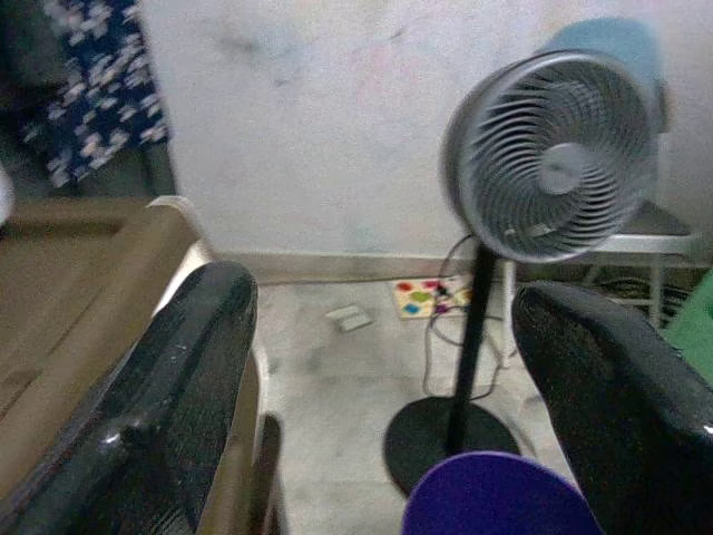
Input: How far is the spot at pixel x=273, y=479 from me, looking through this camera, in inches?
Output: approx. 18.7 inches
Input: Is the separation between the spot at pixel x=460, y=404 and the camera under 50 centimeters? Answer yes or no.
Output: no
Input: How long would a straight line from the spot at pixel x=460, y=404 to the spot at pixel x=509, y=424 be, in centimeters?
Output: approx. 22.7 centimeters
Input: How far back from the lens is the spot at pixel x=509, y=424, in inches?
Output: approx. 39.9 inches
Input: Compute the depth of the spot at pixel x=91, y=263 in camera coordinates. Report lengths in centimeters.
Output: approx. 30.1 centimeters
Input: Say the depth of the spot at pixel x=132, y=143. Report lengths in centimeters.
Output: approx. 101.0 centimeters
